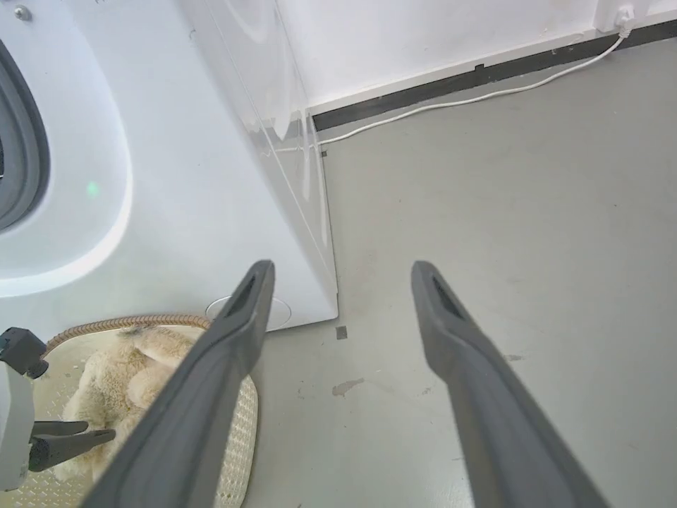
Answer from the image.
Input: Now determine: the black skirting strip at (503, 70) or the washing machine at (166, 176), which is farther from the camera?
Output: black skirting strip
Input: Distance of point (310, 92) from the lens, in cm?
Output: 77.6
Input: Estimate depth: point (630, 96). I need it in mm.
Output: 674
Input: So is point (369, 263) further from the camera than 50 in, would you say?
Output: No.
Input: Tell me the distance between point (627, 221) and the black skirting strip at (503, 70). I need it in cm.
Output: 43.7
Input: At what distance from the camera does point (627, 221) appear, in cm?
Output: 52.5
